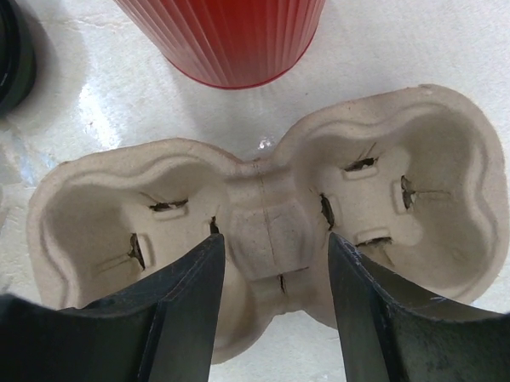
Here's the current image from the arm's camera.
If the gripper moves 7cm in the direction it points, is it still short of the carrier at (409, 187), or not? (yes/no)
No
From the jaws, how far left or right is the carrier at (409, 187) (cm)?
Right: 7cm
